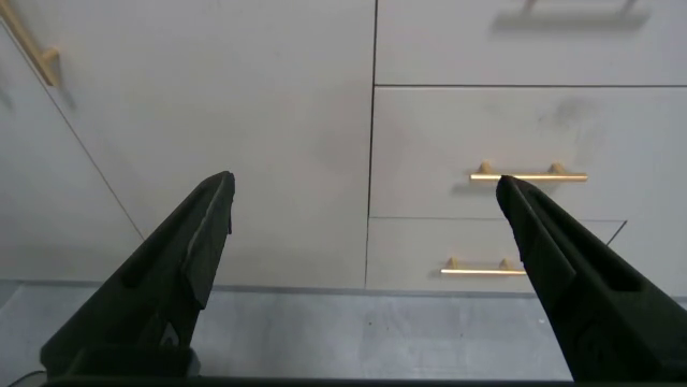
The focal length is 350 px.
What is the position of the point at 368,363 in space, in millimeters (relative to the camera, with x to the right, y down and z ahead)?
(50, 324, 668)

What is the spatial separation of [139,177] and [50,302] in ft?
1.638

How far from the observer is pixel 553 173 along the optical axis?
469 millimetres

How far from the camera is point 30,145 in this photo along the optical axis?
475mm

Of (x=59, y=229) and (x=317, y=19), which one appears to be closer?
(x=317, y=19)

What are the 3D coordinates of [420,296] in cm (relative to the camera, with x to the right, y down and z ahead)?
(16.7, 22.2, 75.7)

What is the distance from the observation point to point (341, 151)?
47.3 cm

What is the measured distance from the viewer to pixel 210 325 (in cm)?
73.2

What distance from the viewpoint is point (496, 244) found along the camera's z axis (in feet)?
1.945

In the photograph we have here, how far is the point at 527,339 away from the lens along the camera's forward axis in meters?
0.700

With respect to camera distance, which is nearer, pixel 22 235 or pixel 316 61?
pixel 316 61

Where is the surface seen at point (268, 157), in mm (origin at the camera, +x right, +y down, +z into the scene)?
(-100, -48, 485)

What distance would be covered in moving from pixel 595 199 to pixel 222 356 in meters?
0.698

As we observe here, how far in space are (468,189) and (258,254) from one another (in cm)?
39.4

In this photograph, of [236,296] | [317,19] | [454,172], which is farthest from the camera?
[236,296]

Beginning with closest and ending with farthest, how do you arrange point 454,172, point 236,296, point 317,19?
point 317,19 → point 454,172 → point 236,296

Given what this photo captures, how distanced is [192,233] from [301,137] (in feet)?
1.202

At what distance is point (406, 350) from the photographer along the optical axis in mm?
686

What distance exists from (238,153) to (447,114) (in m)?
0.274

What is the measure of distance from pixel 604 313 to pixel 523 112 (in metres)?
0.388

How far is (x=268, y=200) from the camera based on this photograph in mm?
551

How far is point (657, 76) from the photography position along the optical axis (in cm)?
37.4
